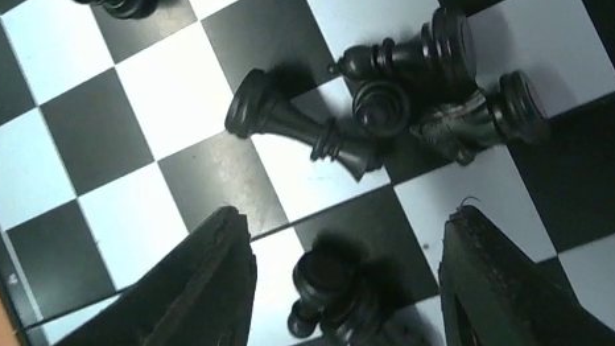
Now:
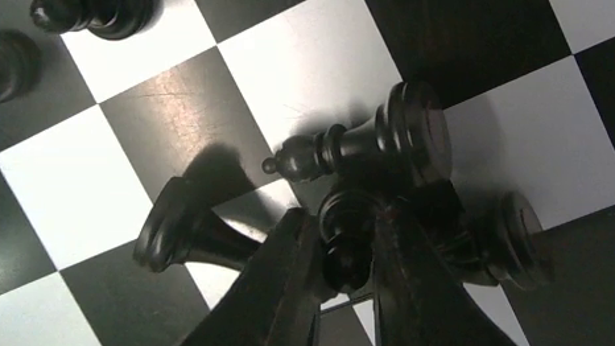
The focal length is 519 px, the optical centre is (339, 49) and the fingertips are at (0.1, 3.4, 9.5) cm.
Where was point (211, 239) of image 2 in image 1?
[282, 116]
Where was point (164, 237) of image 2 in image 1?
[248, 109]
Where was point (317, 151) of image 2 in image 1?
[373, 56]
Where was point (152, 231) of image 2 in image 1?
[239, 103]
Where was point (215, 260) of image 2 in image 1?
[285, 132]
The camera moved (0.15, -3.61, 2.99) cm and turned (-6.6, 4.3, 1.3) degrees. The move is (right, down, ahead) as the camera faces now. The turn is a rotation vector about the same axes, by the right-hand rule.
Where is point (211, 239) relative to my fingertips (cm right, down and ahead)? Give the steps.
In image 1: (282, 116)
Lens distortion: small
Without the rotation = (282, 116) rotated by (6.6, -4.3, -1.3) degrees = (244, 58)
Shift in y = 58 - 239 = -181 px
Pixels from centre = 58 - 49 = 9 px
Depth = (focal length · move down - pixels from centre · move ahead) / shift = (519 · (-3.61) - 9 · 2.99) / (-181) = (-1873.59 - 26.91) / (-181) = -1900.5 / (-181) = 10.5 cm
Right of the camera = (x - centre x) · depth / focal length = (211 - 339) · 10.5 / 519 = -2.6 cm
Down from the camera = (y - centre y) · depth / focal length = (239 - 49) · 10.5 / 519 = 3.8 cm
Offset = (right, down, depth) - fingertips = (-2.6, 3.8, 10.5) - (0.1, 3.4, 9.5) = (-2.7, 0.4, 1.0) cm
Between the fingers? maybe
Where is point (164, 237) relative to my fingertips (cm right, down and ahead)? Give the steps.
In image 1: (248, 109)
Lens distortion: small
Without the rotation = (248, 109) rotated by (6.6, -4.3, -1.3) degrees = (209, 52)
Shift in y = 52 - 237 = -185 px
Pixels from centre = 52 - 49 = 3 px
Depth = (focal length · move down - pixels from centre · move ahead) / shift = (519 · (-3.61) - 3 · 2.99) / (-185) = (-1873.59 - 8.97) / (-185) = -1882.56 / (-185) = 10.2 cm
Right of the camera = (x - centre x) · depth / focal length = (164 - 339) · 10.2 / 519 = -3.4 cm
Down from the camera = (y - centre y) · depth / focal length = (237 - 49) · 10.2 / 519 = 3.7 cm
Offset = (right, down, depth) - fingertips = (-3.4, 3.7, 10.2) - (0.1, 3.4, 9.5) = (-3.5, 0.3, 0.7) cm
Between the fingers? maybe
